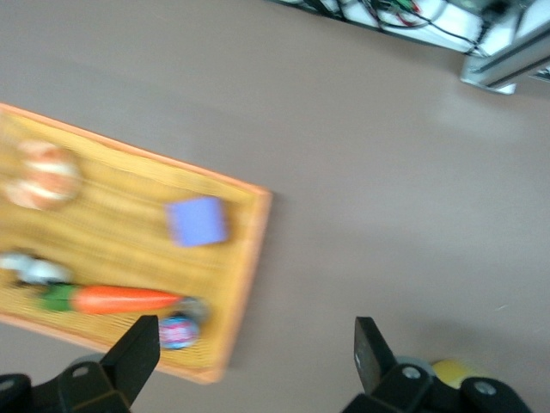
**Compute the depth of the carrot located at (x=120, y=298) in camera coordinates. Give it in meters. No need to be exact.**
0.49 meters

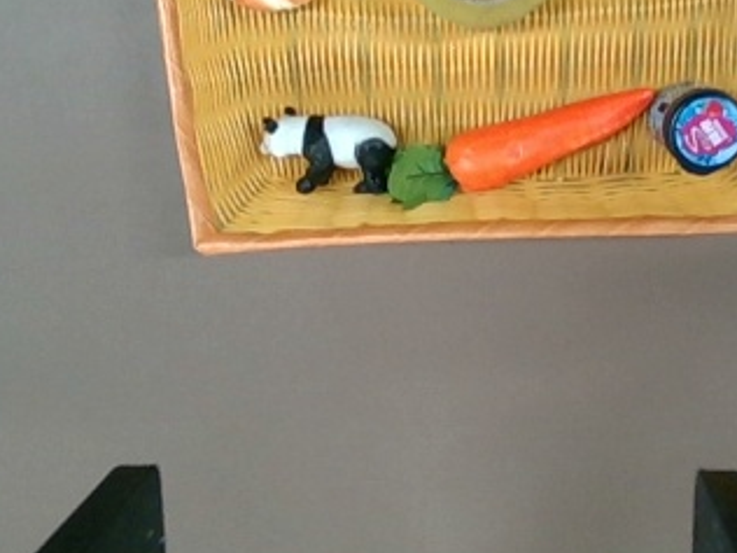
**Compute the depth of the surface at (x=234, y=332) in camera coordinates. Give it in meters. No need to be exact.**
0.68 meters

